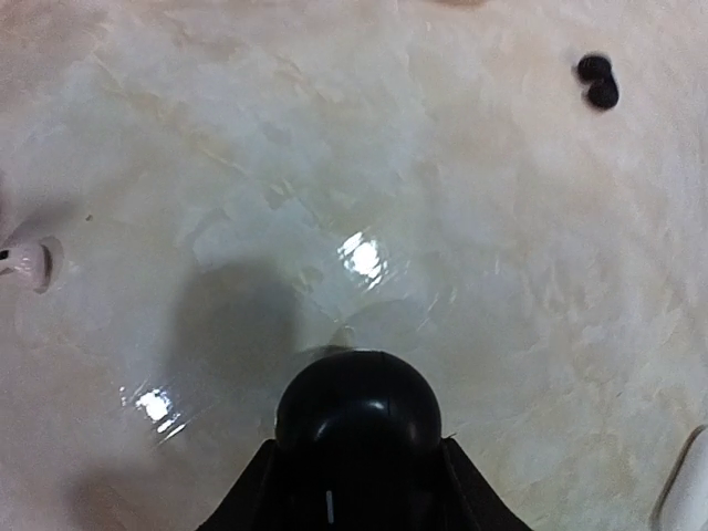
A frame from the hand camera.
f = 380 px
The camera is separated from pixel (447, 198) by 124 mm.
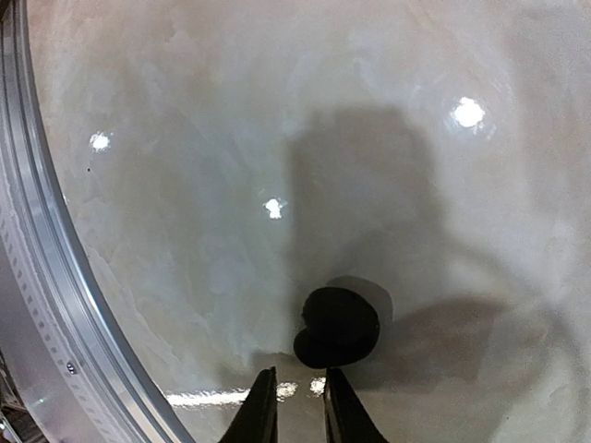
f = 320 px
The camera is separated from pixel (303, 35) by 76 mm.
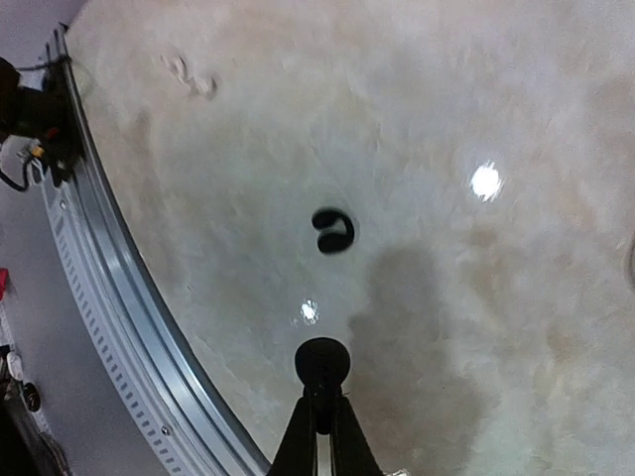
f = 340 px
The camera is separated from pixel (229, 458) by 237 mm.
